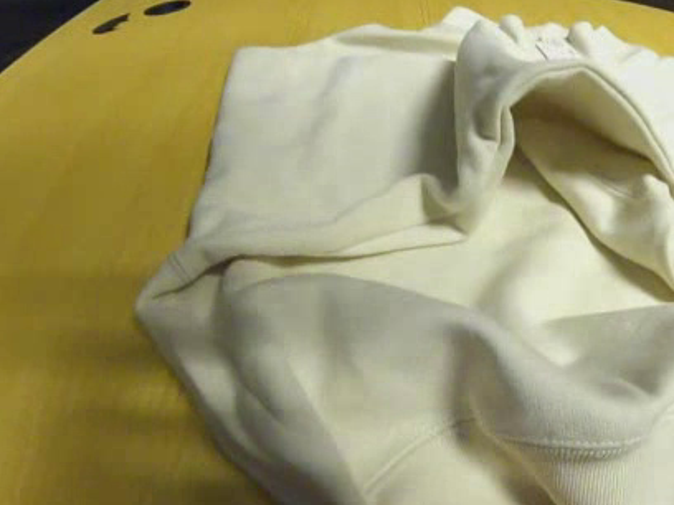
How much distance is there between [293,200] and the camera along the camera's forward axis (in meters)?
0.25

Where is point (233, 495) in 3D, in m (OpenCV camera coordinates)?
(-0.036, 0.090, 0.156)

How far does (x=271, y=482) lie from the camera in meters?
0.15

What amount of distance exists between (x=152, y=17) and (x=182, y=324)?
491 millimetres

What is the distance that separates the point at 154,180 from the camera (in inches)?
11.31

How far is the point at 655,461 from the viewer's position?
12.5 cm

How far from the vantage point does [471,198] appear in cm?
21.7

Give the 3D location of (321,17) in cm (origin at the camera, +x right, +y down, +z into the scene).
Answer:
(-2.0, -26.8, 48.2)

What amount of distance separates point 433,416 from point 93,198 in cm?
23.1

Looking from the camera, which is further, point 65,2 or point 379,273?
point 65,2

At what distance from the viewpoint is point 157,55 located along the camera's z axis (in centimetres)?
43.1

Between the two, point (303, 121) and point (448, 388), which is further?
point (303, 121)

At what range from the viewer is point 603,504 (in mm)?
120

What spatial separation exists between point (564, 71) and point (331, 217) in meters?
0.12

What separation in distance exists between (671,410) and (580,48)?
0.38 meters

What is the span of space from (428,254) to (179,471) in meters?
0.14

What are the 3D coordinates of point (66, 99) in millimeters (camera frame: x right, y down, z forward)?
(-224, -147, 381)

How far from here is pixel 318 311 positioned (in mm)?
172

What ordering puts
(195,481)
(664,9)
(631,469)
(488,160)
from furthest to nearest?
(664,9), (488,160), (195,481), (631,469)

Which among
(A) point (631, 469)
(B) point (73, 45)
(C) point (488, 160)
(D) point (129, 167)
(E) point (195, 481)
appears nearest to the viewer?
(A) point (631, 469)

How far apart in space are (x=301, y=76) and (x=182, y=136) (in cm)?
9.5

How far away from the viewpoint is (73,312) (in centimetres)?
21.8

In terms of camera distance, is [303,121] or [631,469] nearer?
[631,469]
